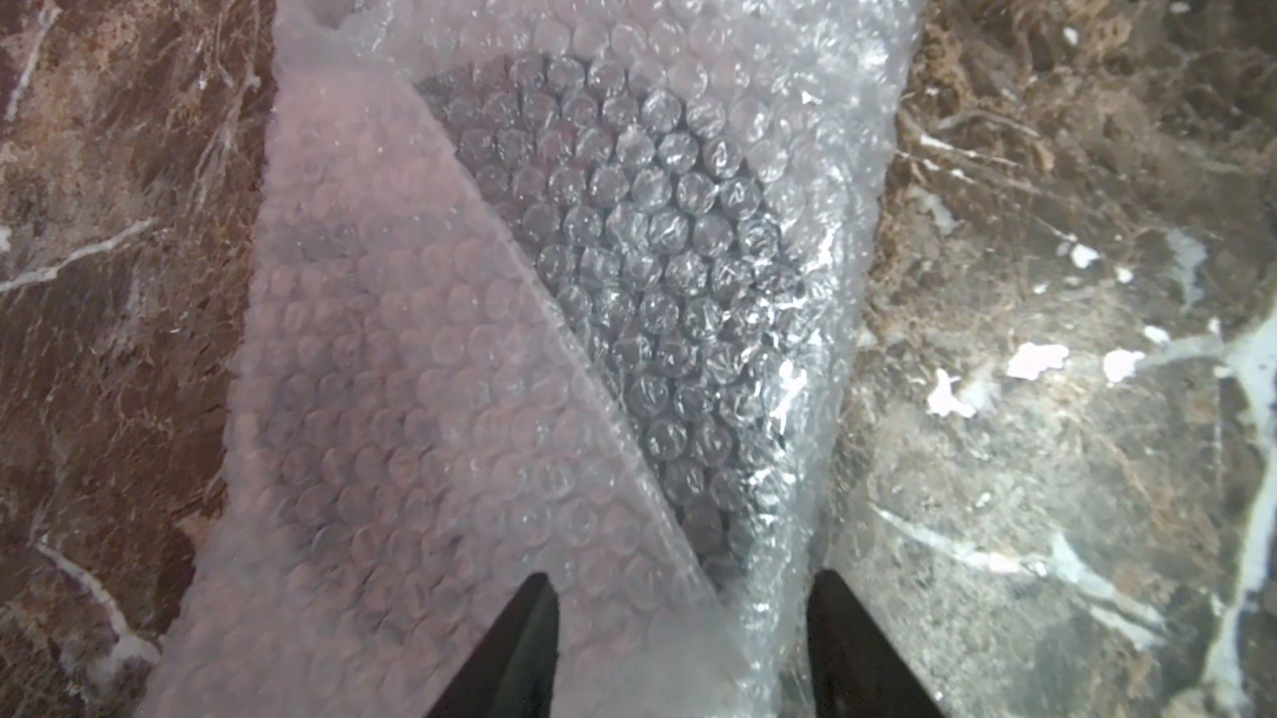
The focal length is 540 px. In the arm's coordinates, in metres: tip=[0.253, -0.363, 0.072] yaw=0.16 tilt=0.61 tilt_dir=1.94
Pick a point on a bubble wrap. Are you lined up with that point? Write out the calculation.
Bubble wrap: pixel (582, 136)
Where the gripper would land, going straight down: (698, 545)
Gap right in the image ≈ -0.026 m
Gap up in the image ≈ 0.088 m
Image right, in the arm's axes = (cos(yaw), sin(yaw)) = (cos(0.16), sin(0.16)) = (0.987, 0.159)
Image up, in the arm's axes = (-sin(yaw), cos(yaw)) = (-0.159, 0.987)
Move = gap right · image right + gap up · image up = -0.026 · (0.987, 0.159) + 0.088 · (-0.159, 0.987) = (-0.040, 0.083) m
Target = tip + move = (0.253, -0.363) + (-0.040, 0.083) = (0.213, -0.280) m
Length of the move = √((-0.040)² + 0.083²) = 0.092 m
Lined up (within 0.02 m)? 0.092 ≥ 0.02, so no
